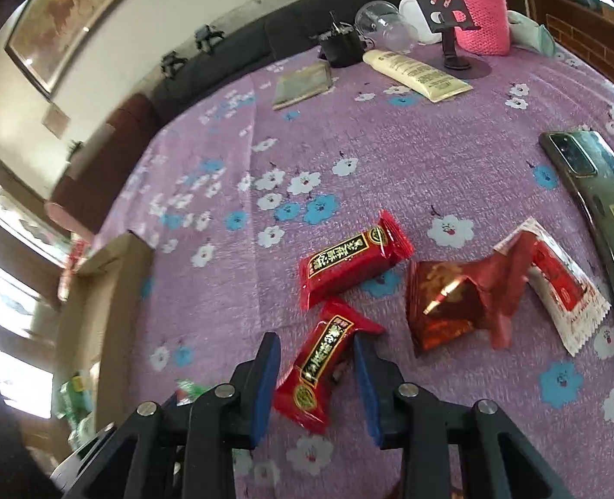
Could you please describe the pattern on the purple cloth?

It has a scattered pattern of white and blue flowers.

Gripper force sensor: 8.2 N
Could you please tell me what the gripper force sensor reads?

8.2 N

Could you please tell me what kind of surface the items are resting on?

A table covered with a purple cloth

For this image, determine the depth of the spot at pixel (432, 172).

The spot at pixel (432, 172) sits about 16.1 cm away.

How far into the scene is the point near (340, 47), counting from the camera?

It's roughly 29.7 cm from the lens.

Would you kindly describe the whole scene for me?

A gripper with two dark fingers is positioned around a small red packet on a cloth-covered table. Other wrapped items lie nearby, along with a phone at the right edge and an open cardboard box at the left. Towards the back of the table there are a pale tube and several other small items.

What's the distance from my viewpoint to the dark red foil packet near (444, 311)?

Looks like 9.9 cm.

